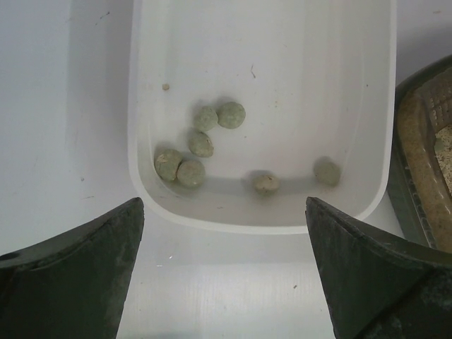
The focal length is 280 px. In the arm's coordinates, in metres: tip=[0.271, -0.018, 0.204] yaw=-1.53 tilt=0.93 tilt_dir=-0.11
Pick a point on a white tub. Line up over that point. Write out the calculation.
White tub: pixel (308, 65)
Going straight down, the gripper lands at: (197, 191)
Error right in the picture ≈ 0.148 m
Error up in the picture ≈ 0.165 m
Picture right, in the arm's axes = (cos(yaw), sin(yaw)) = (cos(-1.53), sin(-1.53)) = (0.041, -0.999)
Picture up, in the arm's axes = (-sin(yaw), cos(yaw)) = (0.999, 0.041)
Move = error right × picture right + error up × picture up = 0.148 × (0.041, -0.999) + 0.165 × (0.999, 0.041) = (0.171, -0.141) m
Goal = tip + move = (0.271, -0.018) + (0.171, -0.141) = (0.442, -0.159) m
Distance to move = √(0.171² + (-0.141)²) = 0.222 m
Lined up already (within 0.02 m)? 0.222 ≥ 0.02, so no
